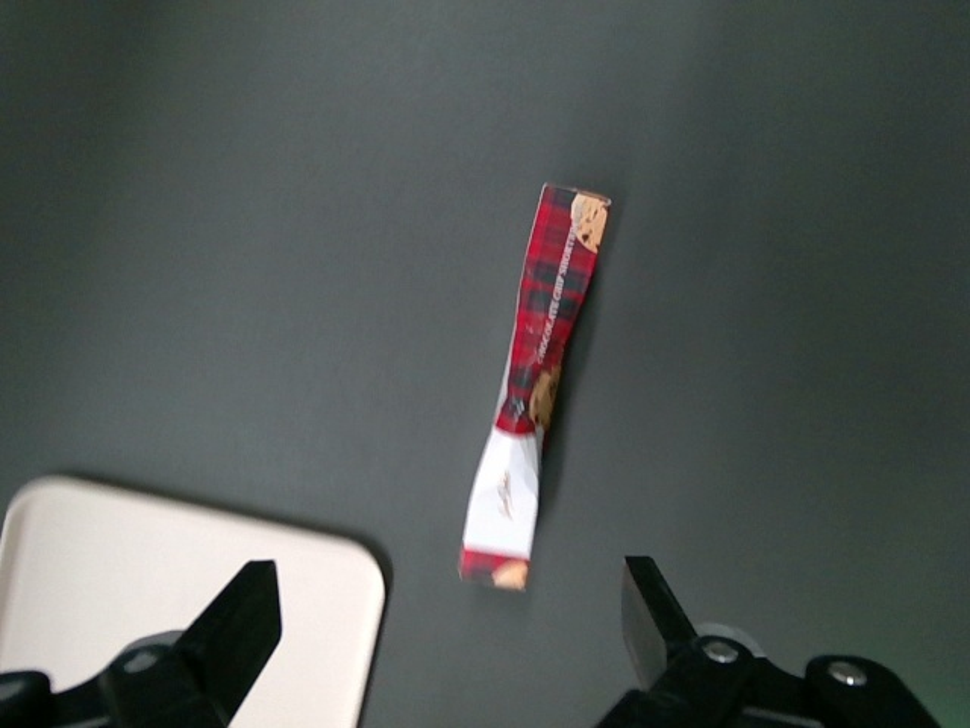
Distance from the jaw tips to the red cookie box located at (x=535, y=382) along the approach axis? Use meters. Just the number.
0.222
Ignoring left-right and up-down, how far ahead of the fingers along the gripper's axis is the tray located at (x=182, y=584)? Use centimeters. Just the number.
26.5
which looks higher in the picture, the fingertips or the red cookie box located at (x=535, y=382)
the red cookie box located at (x=535, y=382)
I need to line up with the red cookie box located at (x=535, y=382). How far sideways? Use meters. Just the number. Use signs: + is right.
+0.043
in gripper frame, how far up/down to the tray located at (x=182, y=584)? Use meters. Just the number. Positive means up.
-0.157
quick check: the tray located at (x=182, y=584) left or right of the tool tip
left
